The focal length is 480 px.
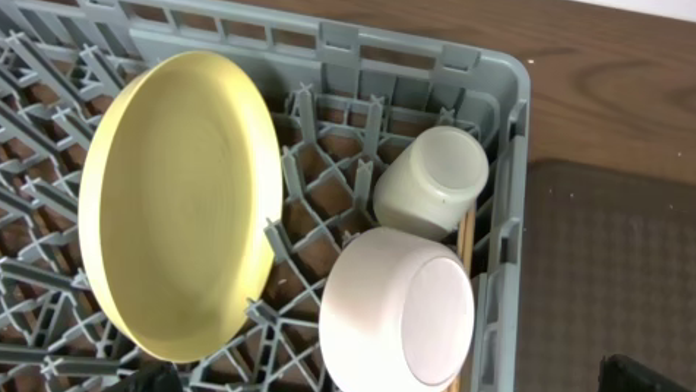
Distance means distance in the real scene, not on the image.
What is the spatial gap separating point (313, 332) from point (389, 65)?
8.80 inches

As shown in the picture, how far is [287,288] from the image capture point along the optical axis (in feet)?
1.27

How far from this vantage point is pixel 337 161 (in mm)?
425

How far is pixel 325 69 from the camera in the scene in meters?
0.41

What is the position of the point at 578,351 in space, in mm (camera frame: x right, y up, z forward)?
(191, -129, 374)

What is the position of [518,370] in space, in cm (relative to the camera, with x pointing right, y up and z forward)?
(13.8, -14.2, 36.9)

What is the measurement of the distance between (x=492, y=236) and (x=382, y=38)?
0.17 meters

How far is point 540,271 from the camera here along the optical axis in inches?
15.69

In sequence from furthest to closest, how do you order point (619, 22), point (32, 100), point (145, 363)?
point (619, 22) > point (32, 100) > point (145, 363)

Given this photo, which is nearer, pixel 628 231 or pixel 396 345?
pixel 396 345

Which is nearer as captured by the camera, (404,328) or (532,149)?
(404,328)

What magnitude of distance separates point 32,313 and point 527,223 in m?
0.41

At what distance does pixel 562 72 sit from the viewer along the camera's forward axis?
47.4 cm

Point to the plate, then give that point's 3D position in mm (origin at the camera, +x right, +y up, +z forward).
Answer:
(177, 202), at (-104, -4, 301)

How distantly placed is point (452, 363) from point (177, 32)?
1.104 ft

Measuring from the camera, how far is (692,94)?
46.7 centimetres

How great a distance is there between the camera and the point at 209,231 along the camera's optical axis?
1.086ft

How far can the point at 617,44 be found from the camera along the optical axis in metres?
0.49
